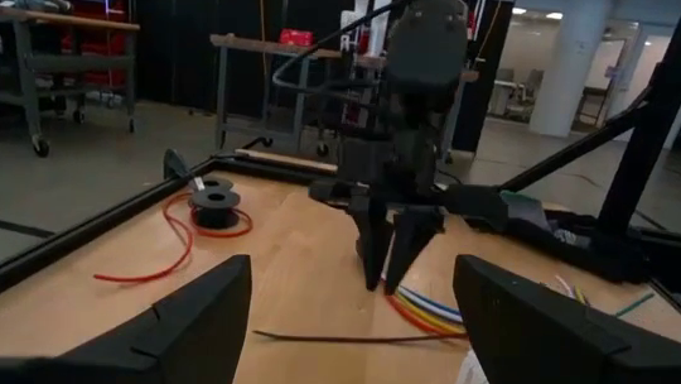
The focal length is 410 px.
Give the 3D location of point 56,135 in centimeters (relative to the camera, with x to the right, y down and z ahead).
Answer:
(-233.1, -46.1, 321.9)

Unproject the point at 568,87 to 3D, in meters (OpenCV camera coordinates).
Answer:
(2.759, -1.262, 5.104)

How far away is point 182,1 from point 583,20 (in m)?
4.53

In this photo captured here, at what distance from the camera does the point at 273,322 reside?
0.38 m

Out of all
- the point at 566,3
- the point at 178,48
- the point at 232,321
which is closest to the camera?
the point at 232,321

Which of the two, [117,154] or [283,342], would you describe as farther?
[117,154]

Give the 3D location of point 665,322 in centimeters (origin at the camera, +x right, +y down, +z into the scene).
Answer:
(38.2, 15.4, 49.2)

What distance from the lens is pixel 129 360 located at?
54 millimetres

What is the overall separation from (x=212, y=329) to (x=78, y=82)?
421.9cm

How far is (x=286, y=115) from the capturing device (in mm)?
3642

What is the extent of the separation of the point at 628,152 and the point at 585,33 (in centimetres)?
520.7

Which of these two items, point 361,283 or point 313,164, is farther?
point 313,164

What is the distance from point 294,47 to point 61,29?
2.20m

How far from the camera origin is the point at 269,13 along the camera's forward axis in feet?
13.58

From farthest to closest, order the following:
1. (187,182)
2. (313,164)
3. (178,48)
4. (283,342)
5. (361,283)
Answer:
(178,48), (313,164), (187,182), (361,283), (283,342)

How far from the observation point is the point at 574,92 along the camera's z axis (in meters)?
5.11

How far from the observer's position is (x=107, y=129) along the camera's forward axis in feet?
11.78

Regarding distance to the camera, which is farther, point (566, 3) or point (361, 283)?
point (566, 3)

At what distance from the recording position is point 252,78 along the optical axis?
12.155ft

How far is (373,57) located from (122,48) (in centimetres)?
247.0

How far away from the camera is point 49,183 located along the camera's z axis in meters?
2.34

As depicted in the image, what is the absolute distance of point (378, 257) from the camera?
14.77 inches

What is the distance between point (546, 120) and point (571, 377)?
585.1 centimetres
